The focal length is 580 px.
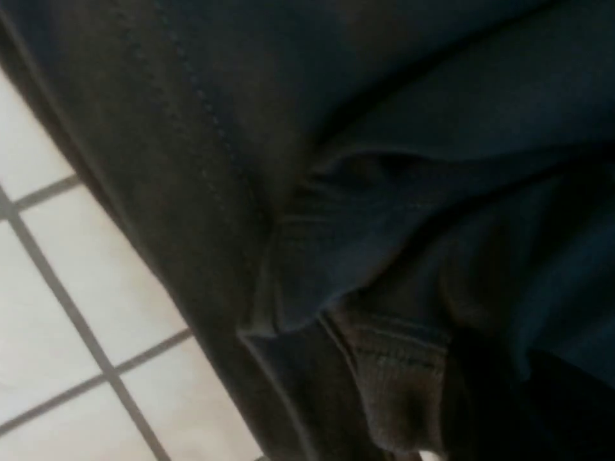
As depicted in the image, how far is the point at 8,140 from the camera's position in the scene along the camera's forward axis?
9.9cm

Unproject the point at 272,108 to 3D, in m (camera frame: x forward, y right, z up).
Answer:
(0.106, -0.006, 0.022)

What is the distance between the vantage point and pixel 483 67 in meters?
0.110

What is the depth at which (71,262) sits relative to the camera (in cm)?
10.8

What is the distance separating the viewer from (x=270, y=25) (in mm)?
102

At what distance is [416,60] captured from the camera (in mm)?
111

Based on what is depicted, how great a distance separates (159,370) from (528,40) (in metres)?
0.098

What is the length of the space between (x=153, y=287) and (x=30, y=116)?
39mm

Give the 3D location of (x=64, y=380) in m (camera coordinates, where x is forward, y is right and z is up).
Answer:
(0.114, -0.049, -0.030)

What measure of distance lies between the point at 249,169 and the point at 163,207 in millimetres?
17

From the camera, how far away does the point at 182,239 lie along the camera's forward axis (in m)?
0.109

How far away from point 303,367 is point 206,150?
0.166 feet

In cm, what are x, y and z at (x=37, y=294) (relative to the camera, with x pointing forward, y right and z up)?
(10.7, -5.1, -1.2)

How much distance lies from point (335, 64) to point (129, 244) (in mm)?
52

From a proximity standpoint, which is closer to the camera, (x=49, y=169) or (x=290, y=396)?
(x=49, y=169)

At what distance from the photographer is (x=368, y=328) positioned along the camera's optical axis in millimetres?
112

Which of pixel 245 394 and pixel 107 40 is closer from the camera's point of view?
pixel 107 40

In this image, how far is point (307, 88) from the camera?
10.7 cm

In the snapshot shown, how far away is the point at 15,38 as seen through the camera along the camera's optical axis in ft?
0.307
